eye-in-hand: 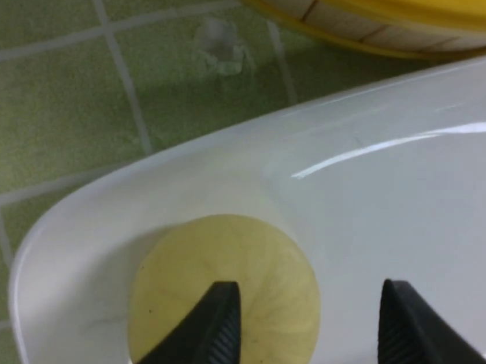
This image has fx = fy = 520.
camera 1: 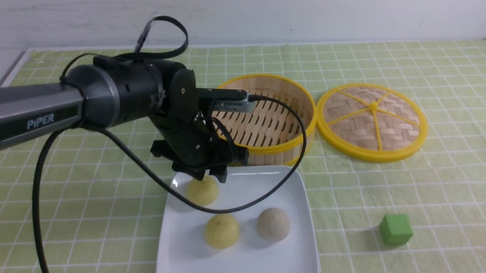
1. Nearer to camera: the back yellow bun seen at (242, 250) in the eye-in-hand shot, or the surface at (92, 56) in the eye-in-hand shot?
back yellow bun seen at (242, 250) in the eye-in-hand shot
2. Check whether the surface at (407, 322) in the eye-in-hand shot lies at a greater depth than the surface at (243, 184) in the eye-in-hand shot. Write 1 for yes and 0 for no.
0
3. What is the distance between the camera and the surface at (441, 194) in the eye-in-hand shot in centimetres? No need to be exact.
17
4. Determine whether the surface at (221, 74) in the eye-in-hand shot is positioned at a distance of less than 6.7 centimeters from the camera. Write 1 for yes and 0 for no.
0
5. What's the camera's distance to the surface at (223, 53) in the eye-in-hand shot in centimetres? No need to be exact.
16
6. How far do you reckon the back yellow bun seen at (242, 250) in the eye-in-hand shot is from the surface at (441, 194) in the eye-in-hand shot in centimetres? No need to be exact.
7
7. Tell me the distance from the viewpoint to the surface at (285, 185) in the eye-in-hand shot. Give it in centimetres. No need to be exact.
16
